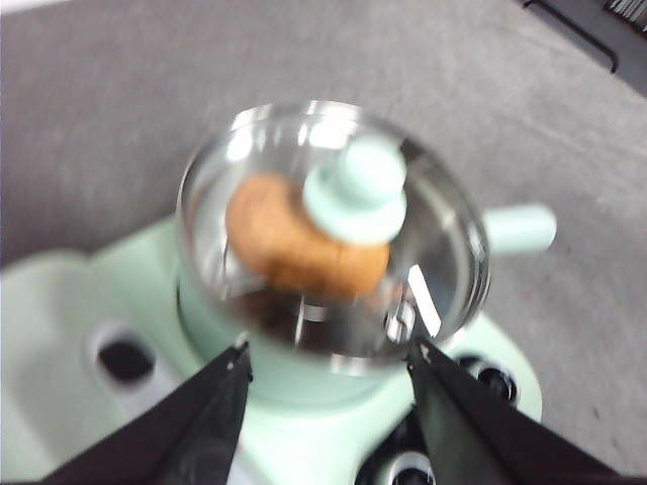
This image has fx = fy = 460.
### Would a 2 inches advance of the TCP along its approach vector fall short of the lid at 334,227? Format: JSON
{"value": true}

